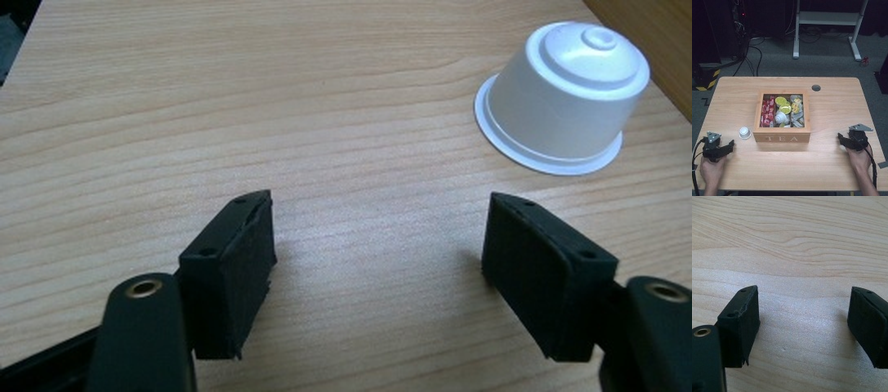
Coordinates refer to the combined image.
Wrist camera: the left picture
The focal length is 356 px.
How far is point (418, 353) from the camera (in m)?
0.096
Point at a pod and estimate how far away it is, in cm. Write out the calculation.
Position in the image: (563, 98)
Endpoints: (506, 66), (623, 124)
Size in the image = sqrt((623 - 506)^2 + (124 - 66)^2) = 131 px
Actual size: about 4.2 cm
Depth = focal length * actual size / size in the image = 356 * 4.2 / 131 = 11.4 cm
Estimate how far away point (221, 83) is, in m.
0.146
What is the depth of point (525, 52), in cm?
11.6
